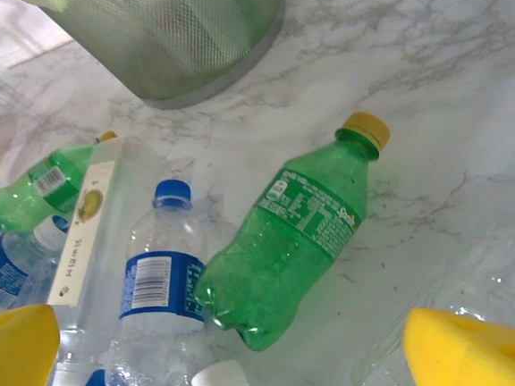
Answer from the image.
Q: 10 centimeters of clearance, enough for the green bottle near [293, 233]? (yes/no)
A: Yes.
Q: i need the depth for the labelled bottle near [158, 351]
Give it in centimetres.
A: 21.1
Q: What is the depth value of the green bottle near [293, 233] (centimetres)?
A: 19.4
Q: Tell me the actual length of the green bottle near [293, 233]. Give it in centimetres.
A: 15.8
